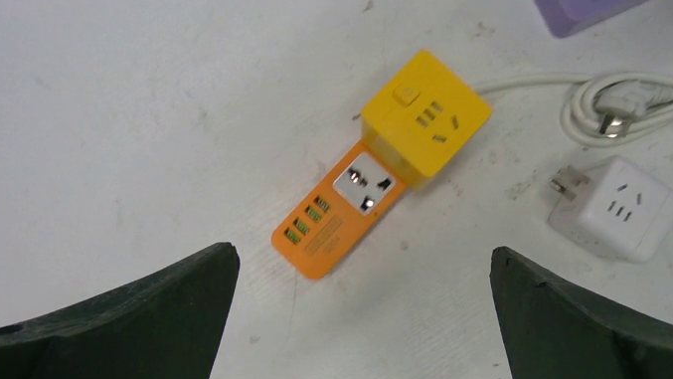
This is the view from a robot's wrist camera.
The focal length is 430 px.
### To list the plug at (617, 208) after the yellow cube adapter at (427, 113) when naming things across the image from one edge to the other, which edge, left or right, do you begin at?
left

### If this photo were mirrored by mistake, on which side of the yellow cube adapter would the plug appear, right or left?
left

